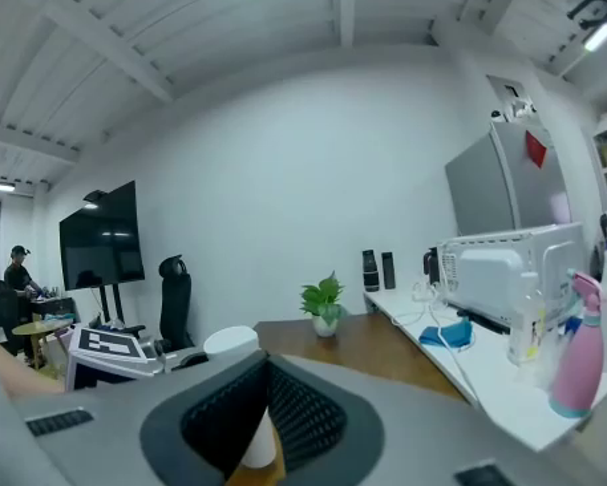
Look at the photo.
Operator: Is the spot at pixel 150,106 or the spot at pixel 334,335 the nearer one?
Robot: the spot at pixel 334,335
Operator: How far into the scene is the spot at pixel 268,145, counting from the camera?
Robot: 1.29 m
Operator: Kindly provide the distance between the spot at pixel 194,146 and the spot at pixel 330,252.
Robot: 1.29 m
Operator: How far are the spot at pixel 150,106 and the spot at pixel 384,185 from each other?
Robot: 2.18 m
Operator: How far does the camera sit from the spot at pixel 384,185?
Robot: 1.22 m
